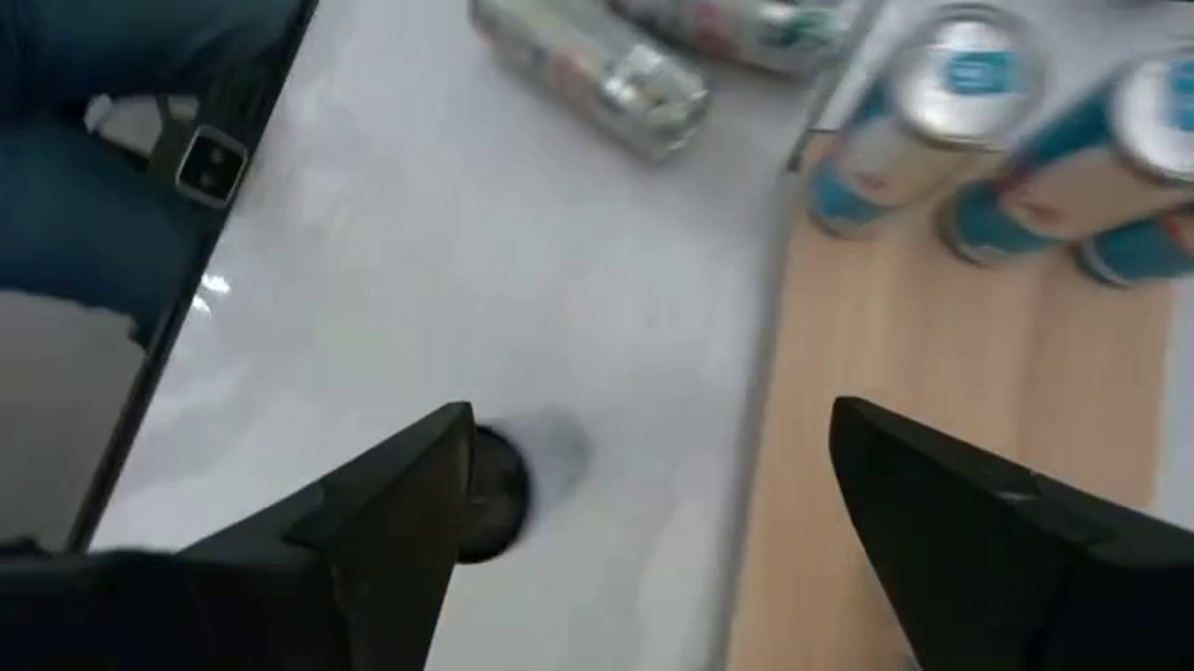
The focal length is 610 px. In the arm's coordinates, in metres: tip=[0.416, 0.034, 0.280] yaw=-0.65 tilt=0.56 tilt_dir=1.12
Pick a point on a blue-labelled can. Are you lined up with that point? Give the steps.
Blue-labelled can: pixel (1138, 252)
Where the gripper would land: (664, 446)
Error right in the image ≈ 0.219 m
Error up in the image ≈ 0.086 m
Image right, in the arm's axes = (cos(yaw), sin(yaw)) = (cos(-0.65), sin(-0.65)) = (0.796, -0.605)
Image up, in the arm's axes = (-sin(yaw), cos(yaw)) = (0.605, 0.796)
Move = error right × image right + error up × image up = 0.219 × (0.796, -0.605) + 0.086 × (0.605, 0.796) = (0.226, -0.064) m
Goal = tip + move = (0.416, 0.034) + (0.226, -0.064) = (0.642, -0.030) m
Length of the move = √(0.226² + (-0.064)²) = 0.235 m
Lined up (within 0.02 m)? 0.235 ≥ 0.02, so no
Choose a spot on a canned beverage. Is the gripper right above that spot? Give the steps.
Canned beverage: pixel (956, 90)
Where the gripper would land: (664, 446)
Error right in the image ≈ 0.106 m
Error up in the image ≈ 0.122 m
Image right, in the arm's axes = (cos(yaw), sin(yaw)) = (cos(-0.65), sin(-0.65)) = (0.796, -0.605)
Image up, in the arm's axes = (-sin(yaw), cos(yaw)) = (0.605, 0.796)
Move = error right × image right + error up × image up = 0.106 × (0.796, -0.605) + 0.122 × (0.605, 0.796) = (0.158, 0.033) m
Goal = tip + move = (0.416, 0.034) + (0.158, 0.033) = (0.574, 0.067) m
Length of the move = √(0.158² + 0.033²) = 0.161 m
Lined up (within 0.02 m)? 0.161 ≥ 0.02, so no
